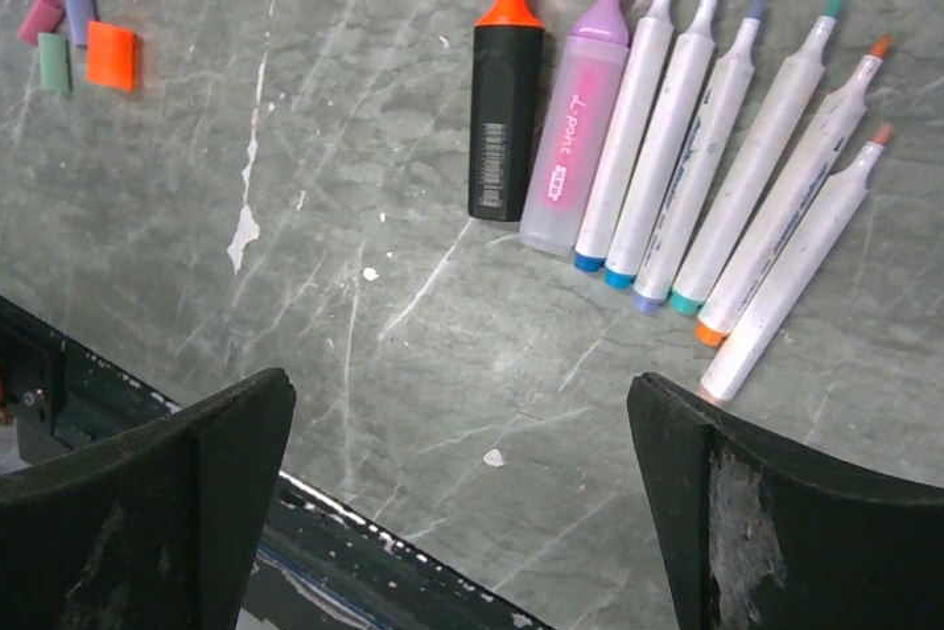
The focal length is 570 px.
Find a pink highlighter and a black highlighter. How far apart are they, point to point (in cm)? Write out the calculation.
Pink highlighter: pixel (572, 144), depth ≈ 21.3 cm
Black highlighter: pixel (506, 119), depth ≈ 22.1 cm
Difference in the image plane ≈ 2.7 cm
Depth difference = 22.1 − 21.3 = 0.8 cm
Distance = √(difference in the image plane² + depth difference²) = √(2.7² + 0.8²) = 2.8 cm
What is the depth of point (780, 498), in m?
0.074
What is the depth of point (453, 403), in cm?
27.6
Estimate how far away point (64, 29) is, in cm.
32.8
